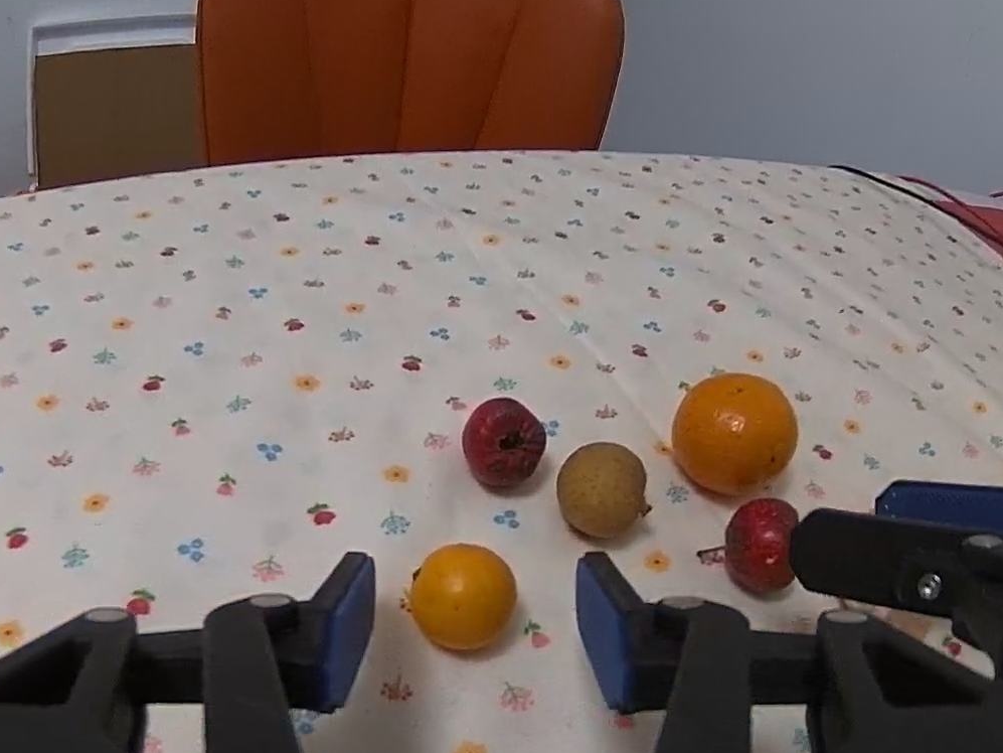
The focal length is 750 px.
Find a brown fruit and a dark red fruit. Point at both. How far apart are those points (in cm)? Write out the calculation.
Brown fruit: at (603, 490), depth: about 20.3 cm
Dark red fruit: at (505, 442), depth: about 21.5 cm
Gap in the image plane: about 2.9 cm
Depth gap = 21.5 - 20.3 = 1.2 cm
Distance = sqrt(gap in the image plane^2 + depth gap^2) = sqrt(2.9^2 + 1.2^2) = 3.1 cm
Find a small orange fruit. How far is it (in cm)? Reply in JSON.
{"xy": [462, 596], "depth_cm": 17.0}
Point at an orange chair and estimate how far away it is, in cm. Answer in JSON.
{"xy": [411, 22], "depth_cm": 81.9}
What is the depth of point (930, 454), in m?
0.264
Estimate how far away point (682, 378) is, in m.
0.280
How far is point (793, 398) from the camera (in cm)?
27.9
